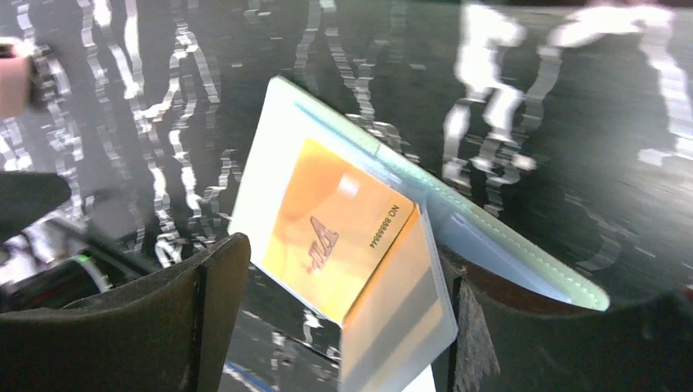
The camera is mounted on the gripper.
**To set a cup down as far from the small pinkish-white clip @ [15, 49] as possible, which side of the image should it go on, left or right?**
right

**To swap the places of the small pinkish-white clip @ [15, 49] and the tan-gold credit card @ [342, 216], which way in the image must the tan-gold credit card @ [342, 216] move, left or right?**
left

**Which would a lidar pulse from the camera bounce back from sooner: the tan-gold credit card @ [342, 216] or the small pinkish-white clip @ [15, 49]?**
the tan-gold credit card

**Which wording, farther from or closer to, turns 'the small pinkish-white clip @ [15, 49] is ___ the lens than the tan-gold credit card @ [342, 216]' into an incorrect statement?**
closer to

